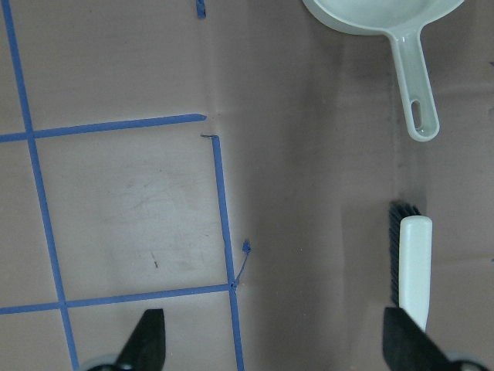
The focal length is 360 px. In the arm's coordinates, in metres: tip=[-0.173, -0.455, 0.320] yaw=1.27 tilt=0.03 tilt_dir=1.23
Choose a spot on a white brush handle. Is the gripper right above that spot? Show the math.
White brush handle: at (415, 228)
Going straight down, the gripper lands at: (253, 201)
Offset right in the picture ~ 0.196 m
Offset up in the picture ~ -0.028 m
Picture right, in the arm's axes = (cos(yaw), sin(yaw)) = (cos(1.27), sin(1.27)) = (0.296, 0.955)
Picture up, in the arm's axes = (-sin(yaw), cos(yaw)) = (-0.955, 0.296)
Move = offset right * picture right + offset up * picture up = 0.196 * (0.296, 0.955) + (-0.028) * (-0.955, 0.296) = (0.085, 0.179) m
New position = tip + move = (-0.173, -0.455) + (0.085, 0.179) = (-0.088, -0.276) m
Length of the move = sqrt(0.085**2 + 0.179**2) = 0.198 m
Lined up (within 0.02 m)? 0.198 >= 0.02, so no
